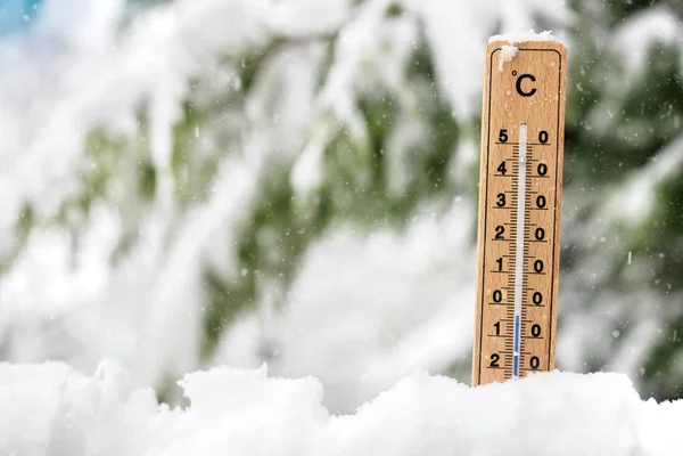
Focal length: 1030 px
closest to cam between the wooden thermometer near (520, 209) and the surface at (221, 27)?

the wooden thermometer near (520, 209)

From this vantage point, how far off is the surface at (189, 241)?

25.4 inches

depth from camera for the surface at (643, 91)

24.1 inches

What is the depth value of the surface at (287, 107)?

25.1 inches

